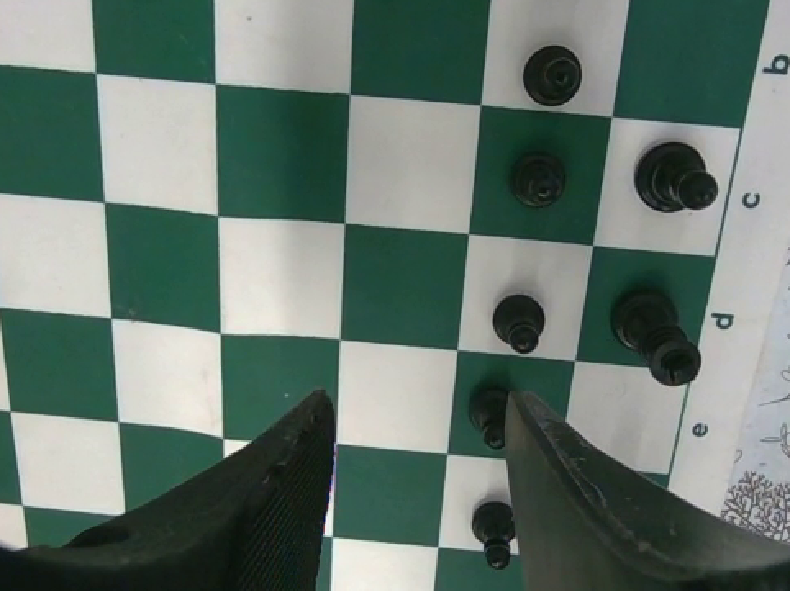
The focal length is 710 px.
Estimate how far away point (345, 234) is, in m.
0.212
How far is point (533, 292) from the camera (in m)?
0.215
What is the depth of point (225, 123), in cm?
20.3
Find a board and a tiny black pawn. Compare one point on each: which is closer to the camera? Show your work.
Board: pixel (236, 120), depth: about 20.2 cm
Tiny black pawn: pixel (492, 521), depth: about 23.7 cm
Comparison: 20.2 < 23.7
Closer: board
